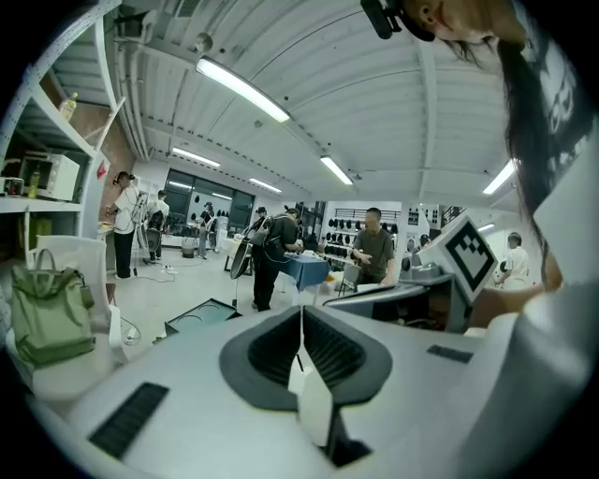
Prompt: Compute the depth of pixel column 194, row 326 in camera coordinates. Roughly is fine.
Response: 0.3 m.

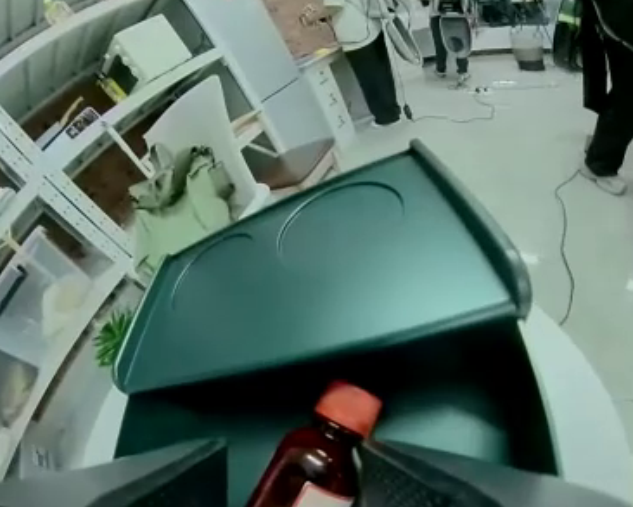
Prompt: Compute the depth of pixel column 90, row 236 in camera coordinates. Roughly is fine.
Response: 0.7 m.

